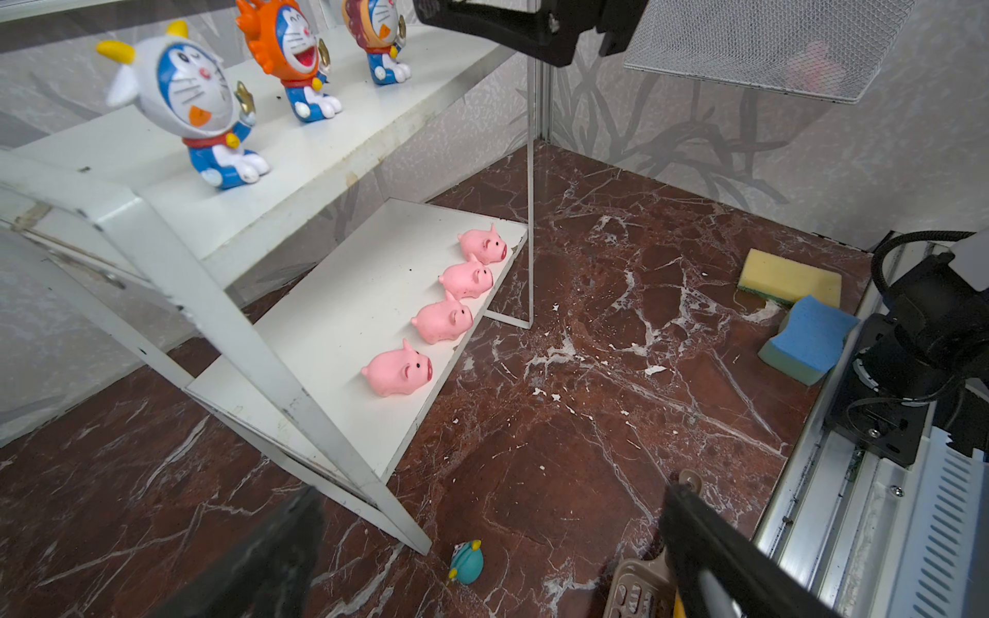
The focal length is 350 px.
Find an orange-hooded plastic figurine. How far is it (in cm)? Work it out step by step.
Position in the image: (283, 44)
Edge pixels: (265, 71), (316, 37)
Size in pixels = √((316 - 265)² + (71 - 37)²) = 61 px
Physical size ≈ 2.7 cm
Distance = focal length × physical size / size in pixels = 350 × 2.7 / 61 = 15.5 cm
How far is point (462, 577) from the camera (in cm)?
29.7
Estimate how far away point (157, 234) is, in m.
0.09
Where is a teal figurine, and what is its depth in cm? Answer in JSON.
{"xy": [469, 559], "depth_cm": 29.9}
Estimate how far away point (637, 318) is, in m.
0.50
